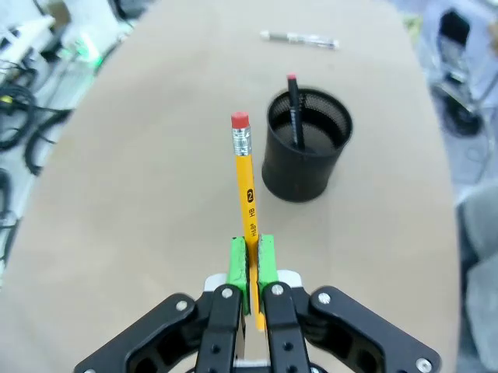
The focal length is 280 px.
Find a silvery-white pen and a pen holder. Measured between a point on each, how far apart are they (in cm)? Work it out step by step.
Silvery-white pen: at (292, 38), depth: about 44.9 cm
Pen holder: at (296, 174), depth: about 27.4 cm
Offset in the image plane: about 25.9 cm
Depth offset = 44.9 - 27.4 = 17.5 cm
Straight-line distance = sqrt(offset in the image plane^2 + depth offset^2) = sqrt(25.9^2 + 17.5^2) = 31.3 cm
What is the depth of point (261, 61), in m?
0.428
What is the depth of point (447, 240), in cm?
29.2
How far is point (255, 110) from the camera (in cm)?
37.8
